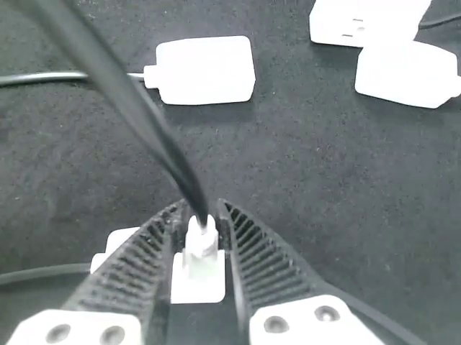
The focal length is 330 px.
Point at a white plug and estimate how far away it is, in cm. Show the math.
Position in the image: (209, 70)
Opposite edges: (144, 75), (254, 67)
Apparent span = √((254 - 144)² + (75 - 67)²) = 110 px
Physical span ≈ 5.6 cm
Depth = focal length · physical span / apparent span = 330 · 5.6 / 110 = 16.8 cm
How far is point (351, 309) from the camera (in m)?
0.16
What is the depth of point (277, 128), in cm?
17.8
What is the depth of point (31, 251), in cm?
15.2
